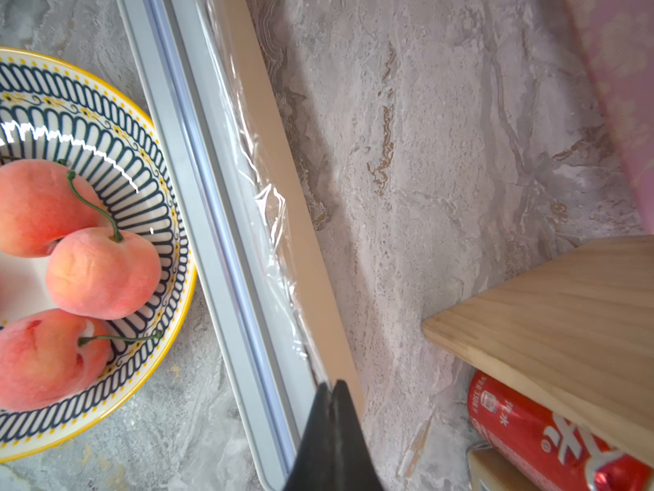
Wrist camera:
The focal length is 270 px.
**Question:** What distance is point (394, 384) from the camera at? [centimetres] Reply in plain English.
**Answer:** From the lens, point (394, 384) is about 22.3 cm away.

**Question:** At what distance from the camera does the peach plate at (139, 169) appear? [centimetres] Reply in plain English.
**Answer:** Looking through the camera, the peach plate at (139, 169) is about 18.5 cm away.

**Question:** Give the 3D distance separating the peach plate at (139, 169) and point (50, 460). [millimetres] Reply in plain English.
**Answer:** Straight-line distance, the peach plate at (139, 169) to point (50, 460): 183 mm.

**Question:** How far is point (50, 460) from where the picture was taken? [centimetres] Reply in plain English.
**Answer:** The distance between the lens and point (50, 460) is 17.9 cm.

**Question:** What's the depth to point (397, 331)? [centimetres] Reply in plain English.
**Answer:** The camera is separated from point (397, 331) by 22.5 cm.

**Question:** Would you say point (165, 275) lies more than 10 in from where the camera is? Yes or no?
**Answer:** no

